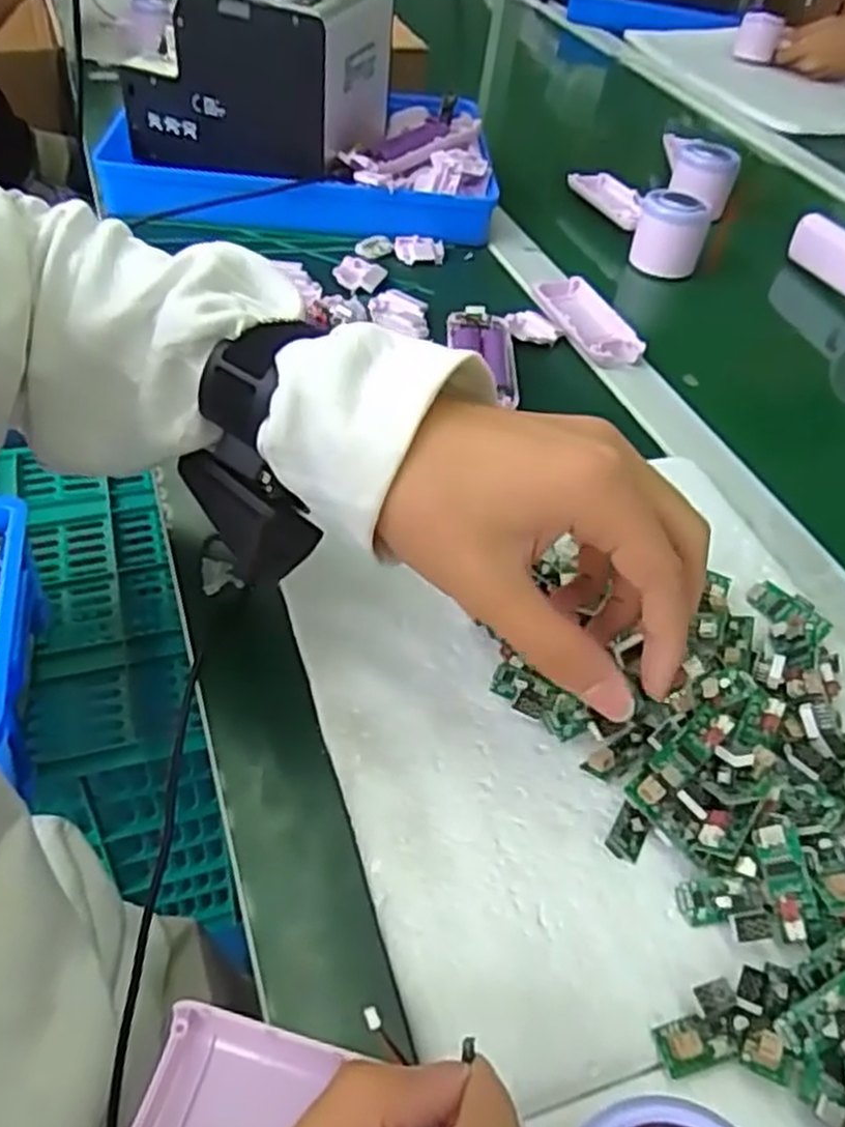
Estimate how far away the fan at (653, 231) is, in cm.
72.1
